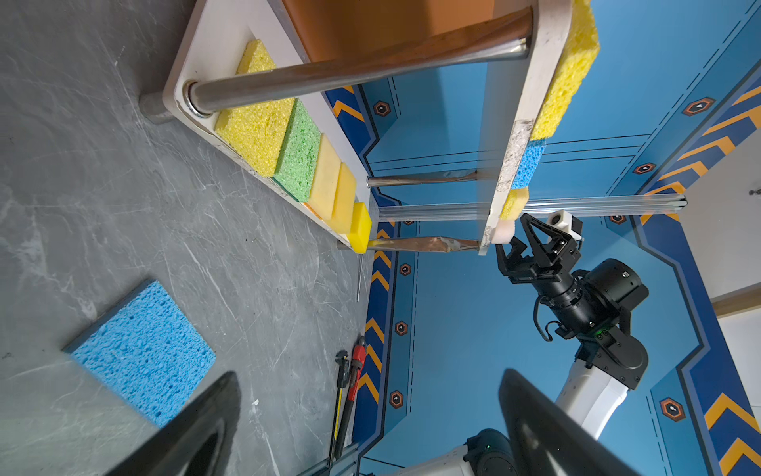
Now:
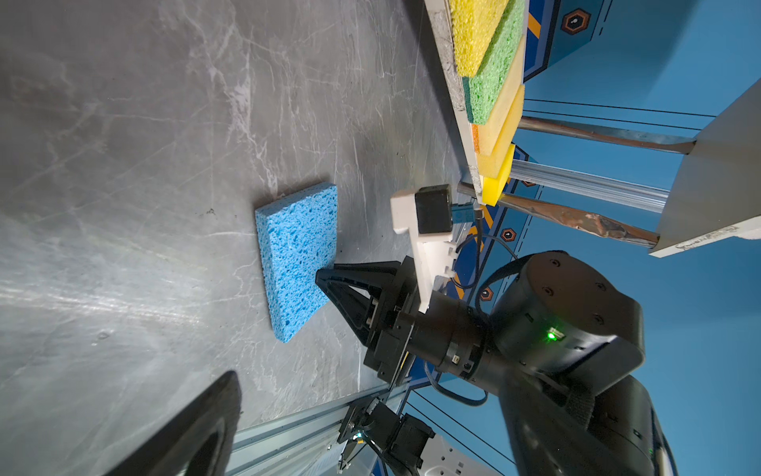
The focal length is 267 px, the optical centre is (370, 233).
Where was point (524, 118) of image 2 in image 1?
[377, 178]
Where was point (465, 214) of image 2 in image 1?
moved
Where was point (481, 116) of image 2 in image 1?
[300, 196]
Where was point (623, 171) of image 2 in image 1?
[465, 196]
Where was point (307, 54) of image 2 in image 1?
[106, 197]
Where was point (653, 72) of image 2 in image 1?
[443, 131]
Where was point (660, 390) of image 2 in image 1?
[545, 356]
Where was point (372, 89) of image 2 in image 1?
[194, 201]
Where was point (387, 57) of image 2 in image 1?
[203, 174]
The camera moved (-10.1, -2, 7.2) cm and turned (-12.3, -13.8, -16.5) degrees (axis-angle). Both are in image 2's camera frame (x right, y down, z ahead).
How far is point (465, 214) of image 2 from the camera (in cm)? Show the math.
Same point in image 1: it moved, so can't triangulate
Estimated depth ~ 20.8 cm
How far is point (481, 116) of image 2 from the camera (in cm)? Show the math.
Same point in image 1: (300, 196)
Lens distortion: small
With the camera's turn undone = (300, 196) rotated by (12.3, 13.8, 16.5) degrees = (385, 127)
Disparity in x = 385 - 481 = -96 px
Pixels from centre = 385 - 370 = 15 px
Depth = (focal length * move right - pixels from centre * move ahead) / disparity = (267 * (-10.1) - 15 * 7.2) / (-96) = (-2696.7 - 108) / (-96) = -2804.7 / (-96) = 29.2 cm
